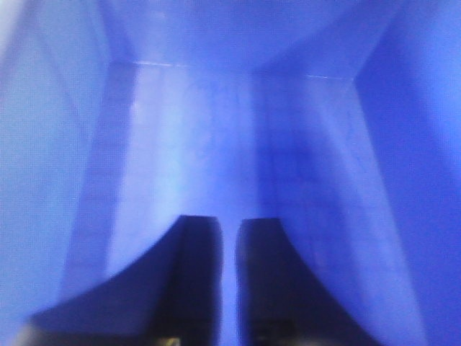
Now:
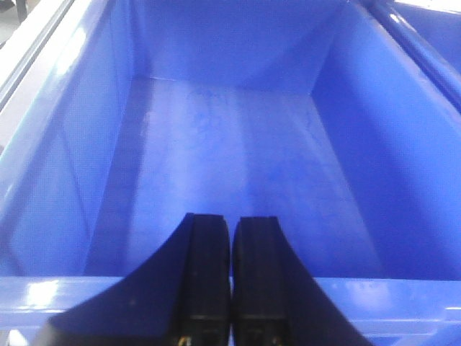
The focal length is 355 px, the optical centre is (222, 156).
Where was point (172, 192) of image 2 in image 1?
hidden
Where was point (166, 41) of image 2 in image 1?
[149, 17]
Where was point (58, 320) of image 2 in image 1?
on the gripper
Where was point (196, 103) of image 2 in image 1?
[194, 104]
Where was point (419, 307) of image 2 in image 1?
out of view
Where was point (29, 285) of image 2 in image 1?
out of view
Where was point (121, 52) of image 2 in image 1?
[79, 51]
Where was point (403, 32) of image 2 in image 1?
out of view
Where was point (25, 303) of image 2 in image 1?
out of view
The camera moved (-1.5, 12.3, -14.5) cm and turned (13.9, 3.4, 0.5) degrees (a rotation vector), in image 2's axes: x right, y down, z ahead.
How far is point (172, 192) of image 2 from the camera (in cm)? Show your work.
Same point in image 1: hidden, so can't triangulate
Depth ≈ 41.7 cm
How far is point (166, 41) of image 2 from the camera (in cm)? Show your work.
Same point in image 1: (149, 17)
Lens distortion: small
With the camera's turn undone = (149, 17) rotated by (-13.9, -3.4, -0.5) degrees = (131, 109)
Shift in y = 109 - 41 = 68 px
Pixels from centre = 109 - 156 = -47 px
Depth = (focal length × move down - pixels from centre × move ahead) / shift = (355 × 12.3 - (-47) × (-14.5)) / 68 = (4366.5 - 681.5) / 68 = 3685 / 68 = 54.2 cm
